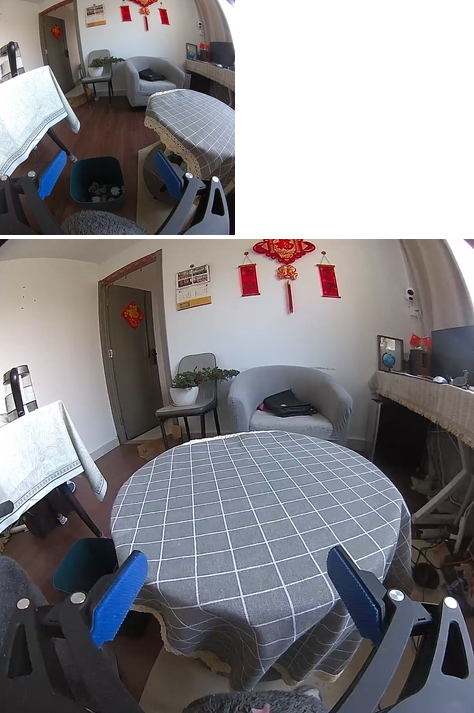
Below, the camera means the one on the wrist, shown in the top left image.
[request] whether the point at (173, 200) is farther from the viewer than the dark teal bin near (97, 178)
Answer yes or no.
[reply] No
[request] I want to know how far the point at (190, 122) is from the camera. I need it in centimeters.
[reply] 29.0cm
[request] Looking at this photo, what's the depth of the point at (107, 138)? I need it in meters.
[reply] 1.038m
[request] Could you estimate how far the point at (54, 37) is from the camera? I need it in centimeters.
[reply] 170.6cm
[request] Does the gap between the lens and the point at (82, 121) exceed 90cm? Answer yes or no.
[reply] Yes
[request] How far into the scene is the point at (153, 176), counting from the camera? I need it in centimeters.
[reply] 52.9cm
